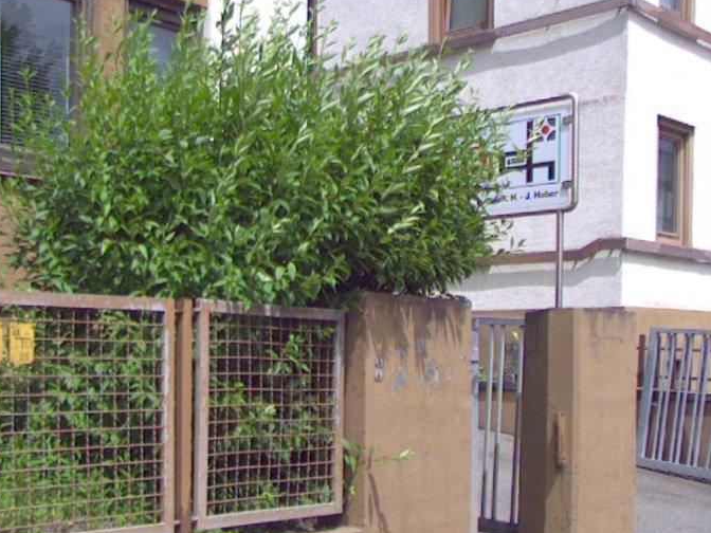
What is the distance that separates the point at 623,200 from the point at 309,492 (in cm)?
934

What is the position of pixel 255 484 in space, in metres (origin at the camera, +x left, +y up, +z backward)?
(0.46, -0.97, -4.79)

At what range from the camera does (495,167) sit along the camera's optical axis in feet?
20.0

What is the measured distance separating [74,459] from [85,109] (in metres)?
1.61

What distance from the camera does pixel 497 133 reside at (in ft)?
21.8

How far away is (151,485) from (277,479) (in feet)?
2.88

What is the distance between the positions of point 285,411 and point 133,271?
97 centimetres

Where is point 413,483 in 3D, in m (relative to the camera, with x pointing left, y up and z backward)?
(-0.28, -1.04, -5.27)

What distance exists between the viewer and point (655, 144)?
13988 mm

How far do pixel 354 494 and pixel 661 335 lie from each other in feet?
26.7

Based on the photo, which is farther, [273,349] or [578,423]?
[578,423]

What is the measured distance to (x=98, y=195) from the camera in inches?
198

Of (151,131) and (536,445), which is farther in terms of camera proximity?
(536,445)

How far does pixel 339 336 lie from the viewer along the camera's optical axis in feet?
16.6

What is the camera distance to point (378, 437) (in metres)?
5.06

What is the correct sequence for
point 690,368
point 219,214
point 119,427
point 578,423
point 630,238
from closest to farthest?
point 219,214, point 119,427, point 578,423, point 630,238, point 690,368

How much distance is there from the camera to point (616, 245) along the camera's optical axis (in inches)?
537

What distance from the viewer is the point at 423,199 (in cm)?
534

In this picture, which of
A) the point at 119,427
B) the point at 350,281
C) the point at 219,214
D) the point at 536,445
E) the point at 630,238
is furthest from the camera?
the point at 630,238

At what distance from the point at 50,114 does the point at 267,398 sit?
1.95m

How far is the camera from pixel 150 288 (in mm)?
4935

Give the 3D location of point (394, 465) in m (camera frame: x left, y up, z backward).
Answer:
(-0.18, -0.93, -5.12)
